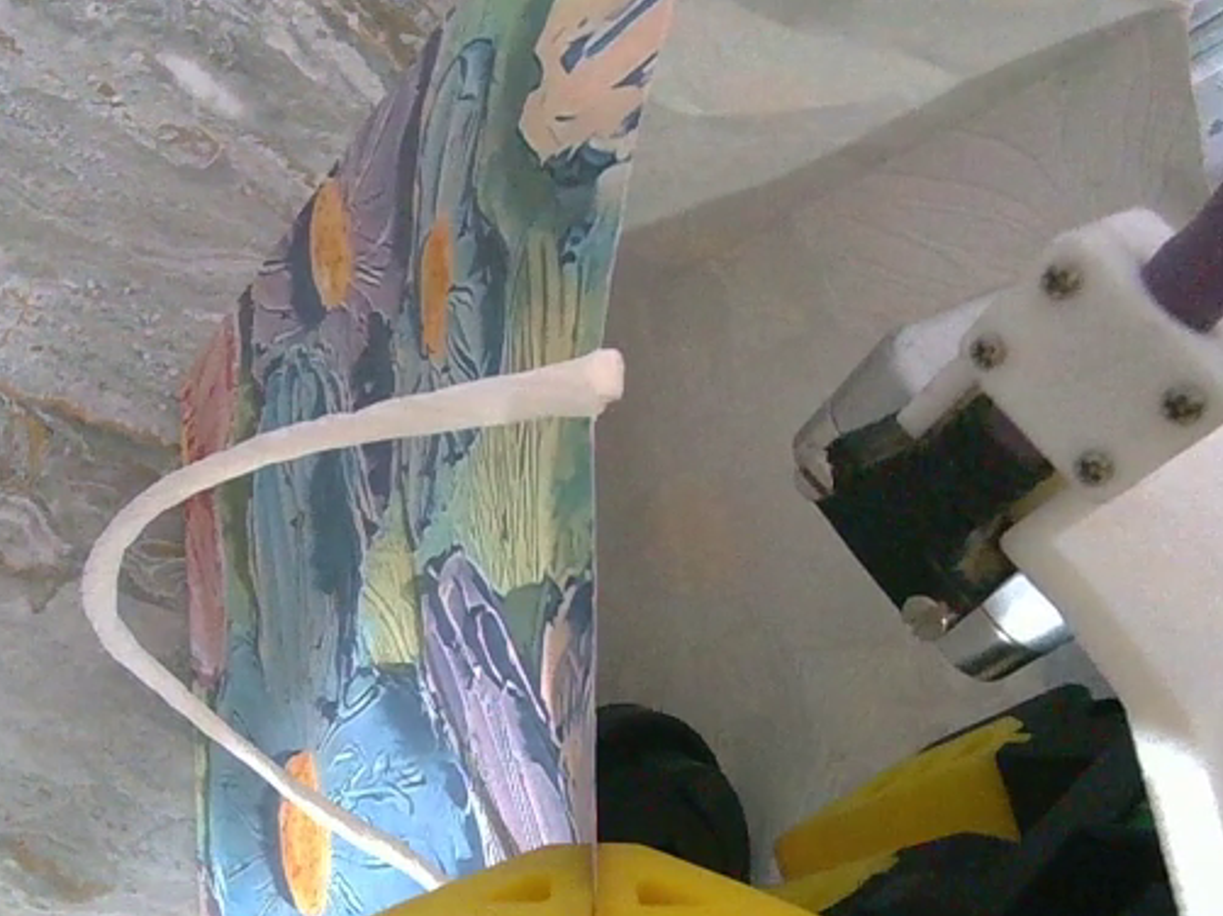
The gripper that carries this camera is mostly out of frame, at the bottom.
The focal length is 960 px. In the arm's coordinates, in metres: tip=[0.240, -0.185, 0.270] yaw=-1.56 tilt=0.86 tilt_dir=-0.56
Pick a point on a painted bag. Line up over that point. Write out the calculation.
Painted bag: pixel (408, 588)
Where the gripper would land: (174, 814)
Offset right in the picture ≈ -0.004 m
Offset up in the picture ≈ 0.037 m
Picture right, in the arm's axes = (cos(yaw), sin(yaw)) = (cos(-1.56), sin(-1.56)) = (0.011, -1.000)
Picture up, in the arm's axes = (-sin(yaw), cos(yaw)) = (1.000, 0.011)
Move = offset right · picture right + offset up · picture up = -0.004 · (0.011, -1.000) + 0.037 · (1.000, 0.011) = (0.037, 0.004) m
Goal = tip + move = (0.240, -0.185) + (0.037, 0.004) = (0.277, -0.181) m
Length of the move = √(0.037² + 0.004²) = 0.037 m
Lined up before moving (within 0.02 m)? 0.037 ≥ 0.02, so no
